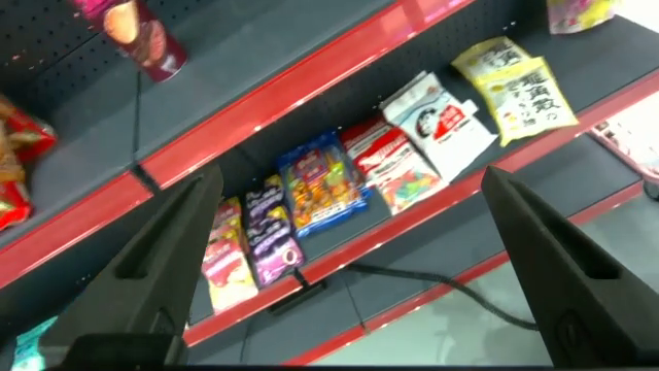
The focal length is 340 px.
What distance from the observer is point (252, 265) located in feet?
2.498

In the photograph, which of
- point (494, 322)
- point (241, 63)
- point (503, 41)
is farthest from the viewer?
point (494, 322)

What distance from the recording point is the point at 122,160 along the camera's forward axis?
1.351ft

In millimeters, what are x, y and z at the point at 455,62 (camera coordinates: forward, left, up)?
(803, -301, 312)

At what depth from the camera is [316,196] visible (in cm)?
74.7

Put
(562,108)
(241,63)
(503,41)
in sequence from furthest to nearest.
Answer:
(503,41)
(562,108)
(241,63)

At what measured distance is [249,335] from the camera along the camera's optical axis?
1107 millimetres

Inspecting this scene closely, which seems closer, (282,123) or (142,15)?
(142,15)

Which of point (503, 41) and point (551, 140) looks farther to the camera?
point (503, 41)

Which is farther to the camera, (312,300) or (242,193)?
(312,300)

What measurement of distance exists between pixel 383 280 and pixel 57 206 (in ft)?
2.734

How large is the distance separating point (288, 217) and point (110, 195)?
40.9 cm

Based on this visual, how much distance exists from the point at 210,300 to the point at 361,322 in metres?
0.454

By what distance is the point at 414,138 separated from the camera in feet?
2.344

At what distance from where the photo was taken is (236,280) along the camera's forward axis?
0.751 m

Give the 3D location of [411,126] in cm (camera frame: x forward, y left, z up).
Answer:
(72.2, -17.6, 14.3)

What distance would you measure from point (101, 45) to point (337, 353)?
1.006m

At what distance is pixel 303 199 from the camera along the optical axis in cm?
75.7

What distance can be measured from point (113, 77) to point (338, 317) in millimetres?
834

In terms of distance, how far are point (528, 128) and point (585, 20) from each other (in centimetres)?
29.9

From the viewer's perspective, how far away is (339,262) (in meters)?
0.715

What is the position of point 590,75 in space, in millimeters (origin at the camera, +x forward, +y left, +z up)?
(680, -526, 238)

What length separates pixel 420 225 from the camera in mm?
1069
